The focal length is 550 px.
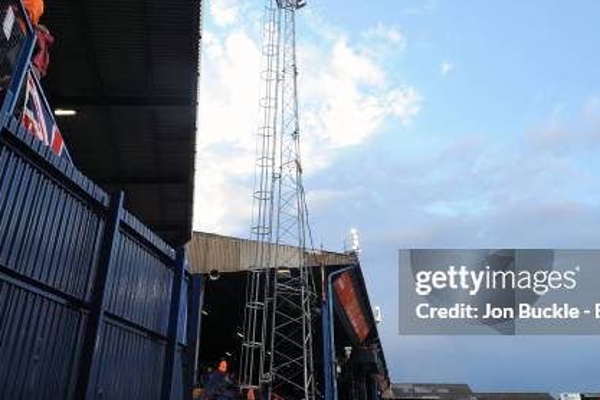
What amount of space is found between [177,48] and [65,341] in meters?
11.7

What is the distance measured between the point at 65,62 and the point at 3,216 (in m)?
13.0

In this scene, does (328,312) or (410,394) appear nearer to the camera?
(328,312)

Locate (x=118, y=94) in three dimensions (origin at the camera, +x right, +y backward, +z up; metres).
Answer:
(-5.72, -17.45, 3.35)

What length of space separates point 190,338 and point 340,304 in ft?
77.6

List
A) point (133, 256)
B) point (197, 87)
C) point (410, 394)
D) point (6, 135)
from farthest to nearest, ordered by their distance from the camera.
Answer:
point (410, 394) > point (197, 87) > point (133, 256) > point (6, 135)

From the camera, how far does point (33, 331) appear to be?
4.88 meters

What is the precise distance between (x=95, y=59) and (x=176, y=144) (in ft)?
14.9

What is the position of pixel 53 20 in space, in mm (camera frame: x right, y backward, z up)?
(-6518, -14694, 4757)

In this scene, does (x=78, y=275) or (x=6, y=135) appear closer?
(x=6, y=135)

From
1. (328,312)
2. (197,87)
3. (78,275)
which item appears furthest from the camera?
(328,312)

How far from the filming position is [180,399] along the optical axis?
25.8 feet

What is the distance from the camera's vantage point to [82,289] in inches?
220

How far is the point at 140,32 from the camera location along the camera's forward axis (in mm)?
15056

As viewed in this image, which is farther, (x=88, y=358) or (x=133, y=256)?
(x=133, y=256)

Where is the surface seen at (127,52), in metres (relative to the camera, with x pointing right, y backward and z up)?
(-4.92, -15.74, 4.21)

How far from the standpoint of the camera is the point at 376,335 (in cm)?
5394

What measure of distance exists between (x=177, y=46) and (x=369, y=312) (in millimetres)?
31557

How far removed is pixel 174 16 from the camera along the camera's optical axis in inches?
572

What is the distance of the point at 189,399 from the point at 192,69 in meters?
10.8

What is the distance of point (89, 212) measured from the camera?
19.0ft

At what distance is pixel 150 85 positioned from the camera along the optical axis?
17063 mm

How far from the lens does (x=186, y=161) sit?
20.6 m
